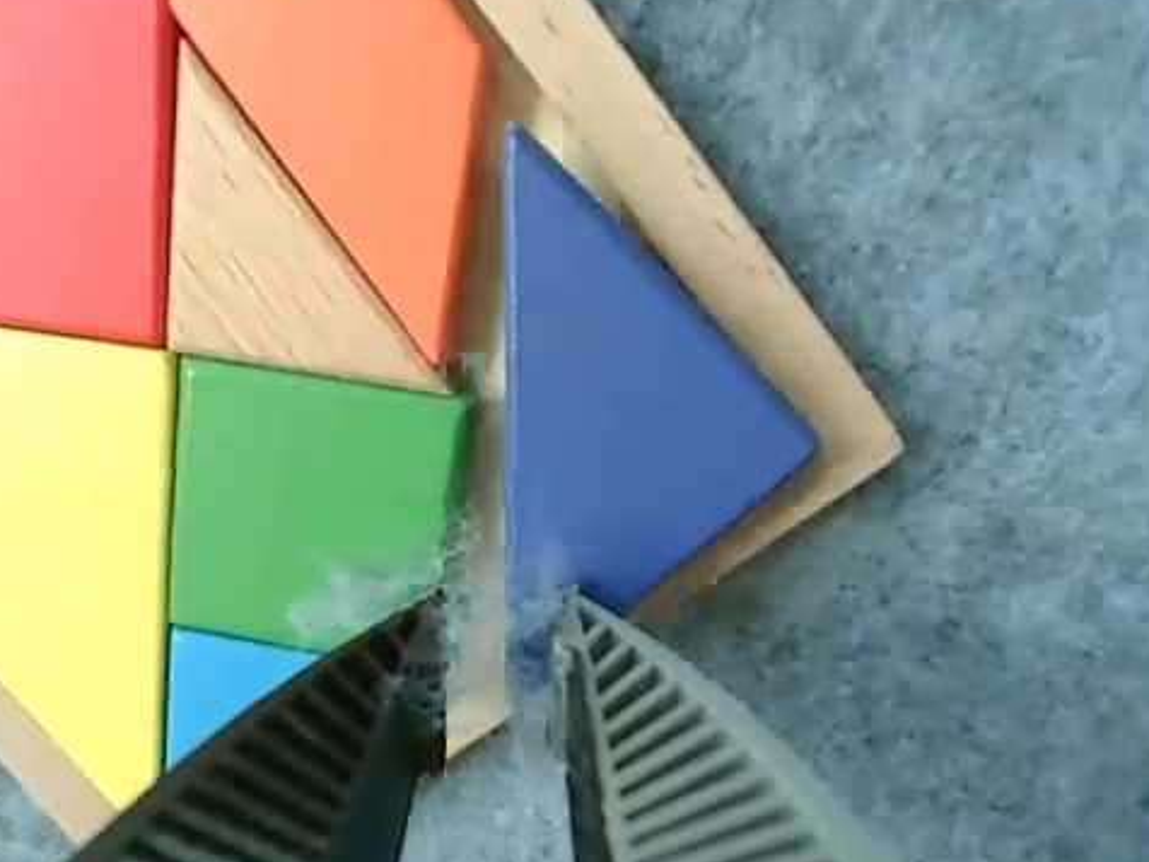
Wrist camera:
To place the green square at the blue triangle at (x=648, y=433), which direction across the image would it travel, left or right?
Right
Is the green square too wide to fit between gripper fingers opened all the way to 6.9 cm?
Nope
